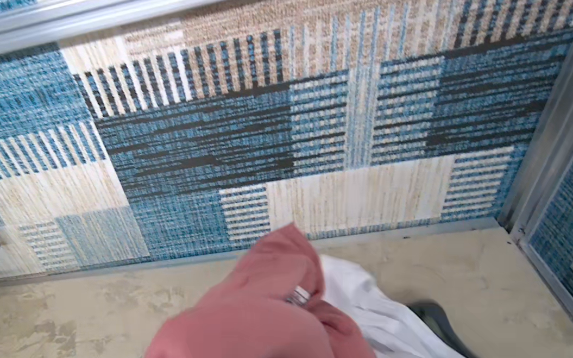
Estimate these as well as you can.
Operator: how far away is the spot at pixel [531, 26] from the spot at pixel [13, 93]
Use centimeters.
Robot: around 58.8 cm
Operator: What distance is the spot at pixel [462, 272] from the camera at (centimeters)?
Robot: around 55.4 cm
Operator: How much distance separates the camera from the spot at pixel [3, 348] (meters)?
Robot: around 0.464 m
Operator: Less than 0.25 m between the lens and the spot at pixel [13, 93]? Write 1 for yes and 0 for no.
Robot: 0
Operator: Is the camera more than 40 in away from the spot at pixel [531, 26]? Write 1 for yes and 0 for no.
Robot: 0
